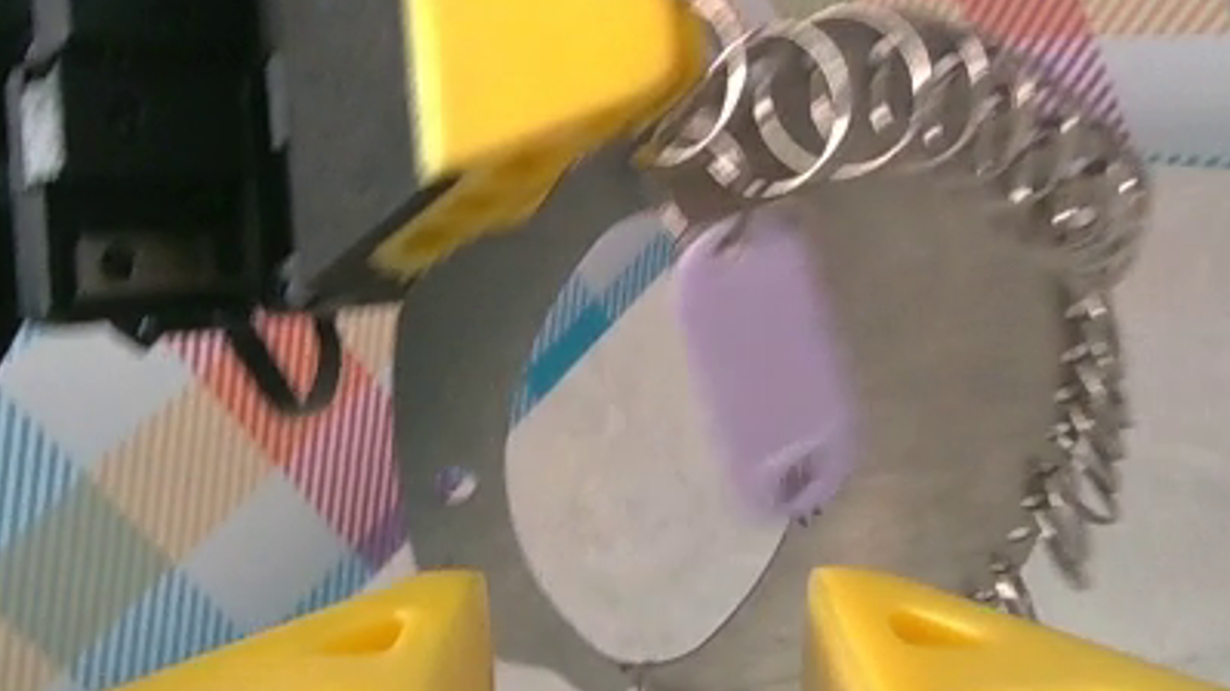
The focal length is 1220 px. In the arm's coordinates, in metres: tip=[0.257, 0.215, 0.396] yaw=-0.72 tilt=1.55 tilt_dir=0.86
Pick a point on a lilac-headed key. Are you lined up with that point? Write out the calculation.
Lilac-headed key: pixel (762, 368)
Where the gripper would land if it went straight down: below the picture
Offset right in the picture: about 0.003 m
Offset up in the picture: about 0.068 m
Picture right, in the arm's axes = (cos(yaw), sin(yaw)) = (cos(-0.72), sin(-0.72)) = (0.752, -0.659)
Picture up, in the arm's axes = (-sin(yaw), cos(yaw)) = (0.659, 0.752)
Move = offset right * picture right + offset up * picture up = 0.003 * (0.752, -0.659) + 0.068 * (0.659, 0.752) = (0.047, 0.049) m
New position = tip + move = (0.257, 0.215) + (0.047, 0.049) = (0.304, 0.264) m
Distance to move = sqrt(0.047^2 + 0.049^2) = 0.068 m
Lined up (within 0.02 m)? 0.068 >= 0.02, so no
